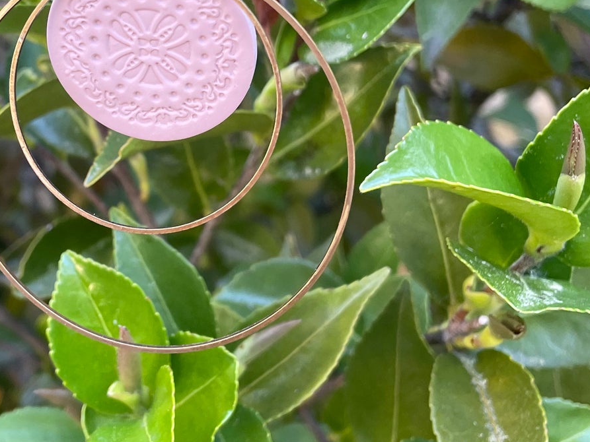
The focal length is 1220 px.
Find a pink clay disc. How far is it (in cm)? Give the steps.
Pixel: (152, 50)
Opposite edges: (47, 32), (254, 68)
Size in pixels = √((254 − 47)² + (68 − 32)²) = 210 px
Actual size ≈ 3.5 cm
Distance = focal length × actual size ÷ size in pixels = 1220 × 3.5 ÷ 210 = 20.3 cm
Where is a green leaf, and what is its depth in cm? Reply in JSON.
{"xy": [491, 438], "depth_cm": 22.1}
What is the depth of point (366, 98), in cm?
24.4
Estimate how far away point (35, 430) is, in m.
0.26
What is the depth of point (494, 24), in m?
0.31
